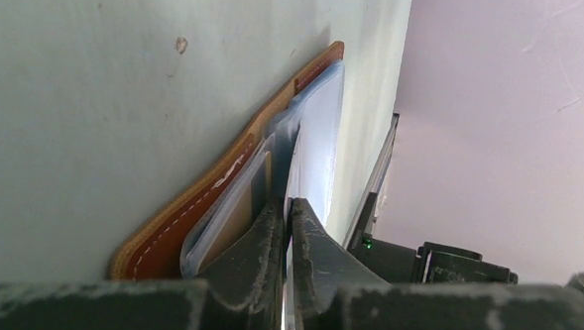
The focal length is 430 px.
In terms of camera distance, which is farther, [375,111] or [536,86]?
[536,86]

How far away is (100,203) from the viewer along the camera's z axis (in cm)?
7.8

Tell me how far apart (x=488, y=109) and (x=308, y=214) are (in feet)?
2.004

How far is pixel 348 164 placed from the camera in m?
0.346

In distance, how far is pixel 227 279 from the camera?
0.257 feet

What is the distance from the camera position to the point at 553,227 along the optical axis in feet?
2.299

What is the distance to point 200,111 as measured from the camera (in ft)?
0.346

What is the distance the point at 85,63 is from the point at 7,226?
1.07 inches

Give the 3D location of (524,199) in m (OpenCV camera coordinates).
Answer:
(0.380, 0.057, 0.696)

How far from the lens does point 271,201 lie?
0.450ft

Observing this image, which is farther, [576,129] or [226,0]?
[576,129]

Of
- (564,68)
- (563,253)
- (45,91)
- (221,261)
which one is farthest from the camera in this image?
(563,253)

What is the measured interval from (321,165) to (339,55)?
0.056 meters

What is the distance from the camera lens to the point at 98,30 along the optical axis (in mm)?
69

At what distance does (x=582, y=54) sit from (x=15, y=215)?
68.5cm

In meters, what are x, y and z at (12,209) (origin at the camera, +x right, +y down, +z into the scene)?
(-0.040, 0.006, 0.061)

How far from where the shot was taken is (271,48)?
0.139 metres
